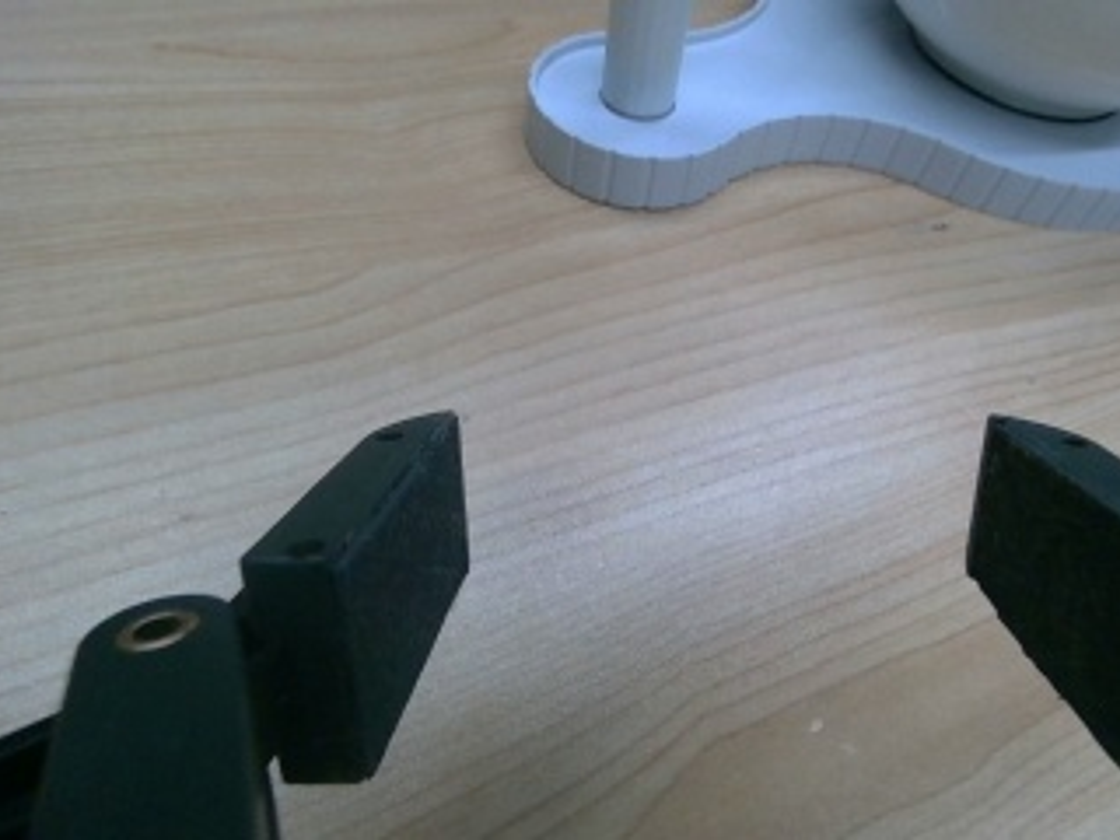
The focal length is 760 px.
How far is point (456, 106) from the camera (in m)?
0.209
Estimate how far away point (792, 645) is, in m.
0.139
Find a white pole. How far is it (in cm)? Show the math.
Location: (638, 96)
Endpoints: (605, 53), (682, 61)
Size in the image = √((682 - 605)² + (61 - 53)²) = 77 px
True size ≈ 1.9 cm
Depth = focal length · true size / size in the image = 760 · 1.9 / 77 = 18.8 cm
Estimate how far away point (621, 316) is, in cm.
17.7
